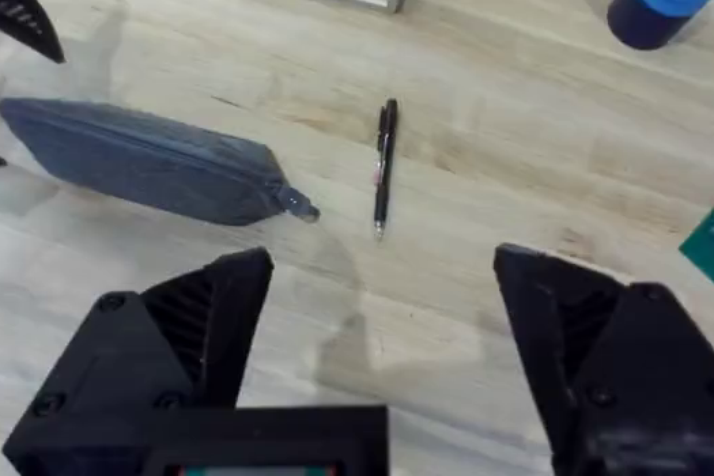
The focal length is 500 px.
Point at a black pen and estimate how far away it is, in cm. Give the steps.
Position in the image: (391, 110)
Endpoints: (381, 238), (390, 100)
Span in pixels = √((390 - 381)² + (238 - 100)²) = 138 px
Actual span ≈ 13.9 cm
Distance = focal length × actual span / span in pixels = 500 × 13.9 / 138 = 50.4 cm
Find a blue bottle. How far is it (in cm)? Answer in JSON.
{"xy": [650, 11], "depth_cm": 48.9}
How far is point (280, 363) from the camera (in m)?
0.433
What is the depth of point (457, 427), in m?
0.427
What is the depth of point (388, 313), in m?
0.449
